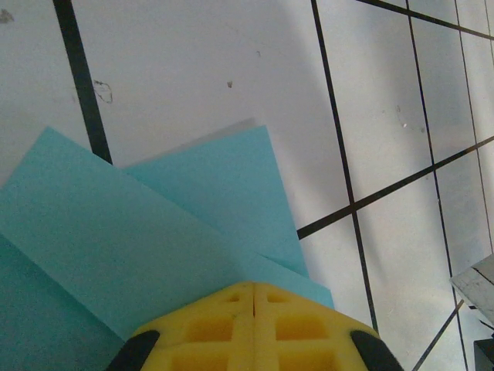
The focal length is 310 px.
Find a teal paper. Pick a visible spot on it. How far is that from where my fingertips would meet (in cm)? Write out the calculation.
Where the fingertips would meet: at (250, 298), depth ≈ 9.4 cm
Teal paper: at (134, 258), depth ≈ 7.4 cm
Forward = object depth − fingertip depth = 7.4 − 9.4 = -2.0 cm
Right of the fingertips ≈ -2.8 cm
Down from the fingertips ≈ -1.7 cm
Distance = √(forward² + right² + down²) = √((-2.0)² + (-2.8)² + (-1.7)²) = 3.8 cm
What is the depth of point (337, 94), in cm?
13.7
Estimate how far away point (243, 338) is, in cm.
6.2
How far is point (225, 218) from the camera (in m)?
0.094
